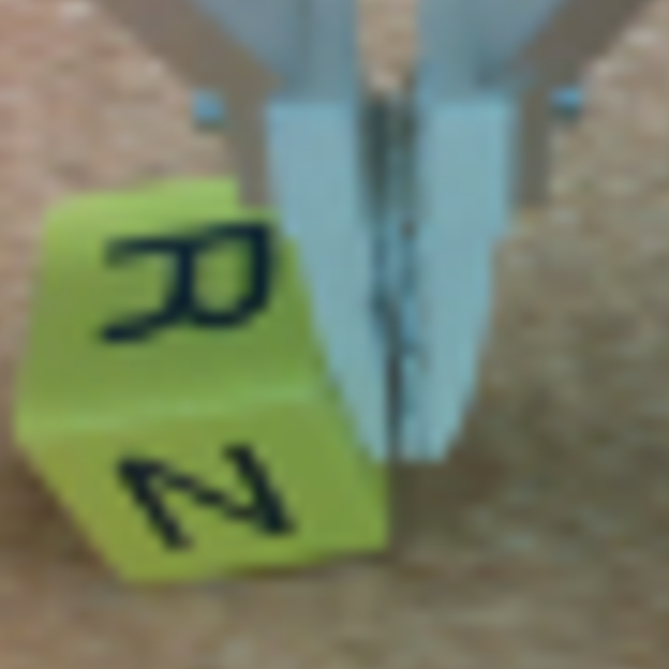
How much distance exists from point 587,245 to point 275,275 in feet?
0.208

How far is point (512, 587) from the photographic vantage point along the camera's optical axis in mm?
189

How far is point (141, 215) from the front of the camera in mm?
181

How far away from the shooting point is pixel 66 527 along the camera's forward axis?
203mm

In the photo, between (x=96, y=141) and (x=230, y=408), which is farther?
(x=96, y=141)

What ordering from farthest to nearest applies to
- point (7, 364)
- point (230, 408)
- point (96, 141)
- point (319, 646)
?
point (96, 141)
point (7, 364)
point (319, 646)
point (230, 408)

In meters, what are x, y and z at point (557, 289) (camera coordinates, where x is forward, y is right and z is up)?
(0.215, 0.031, 0.006)

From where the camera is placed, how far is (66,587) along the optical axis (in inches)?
7.78

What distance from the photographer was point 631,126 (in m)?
0.231

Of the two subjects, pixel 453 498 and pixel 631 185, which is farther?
pixel 631 185

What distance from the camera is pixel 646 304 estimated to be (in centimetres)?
21.1

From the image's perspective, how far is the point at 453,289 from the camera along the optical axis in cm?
16.7

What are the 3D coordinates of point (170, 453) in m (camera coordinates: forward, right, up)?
(0.172, -0.018, -0.013)

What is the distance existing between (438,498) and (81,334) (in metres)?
0.051

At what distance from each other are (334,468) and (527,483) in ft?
0.109

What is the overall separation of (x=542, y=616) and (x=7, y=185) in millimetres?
108

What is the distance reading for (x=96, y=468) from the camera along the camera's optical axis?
17.4cm

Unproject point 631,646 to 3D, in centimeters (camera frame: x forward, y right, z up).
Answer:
(18.2, 3.5, -3.7)

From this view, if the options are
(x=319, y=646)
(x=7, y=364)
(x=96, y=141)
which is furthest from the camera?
(x=96, y=141)

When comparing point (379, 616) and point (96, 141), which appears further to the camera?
point (96, 141)

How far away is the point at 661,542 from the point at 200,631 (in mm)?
57

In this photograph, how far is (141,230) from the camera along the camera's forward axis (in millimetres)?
180

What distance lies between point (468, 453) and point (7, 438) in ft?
0.203
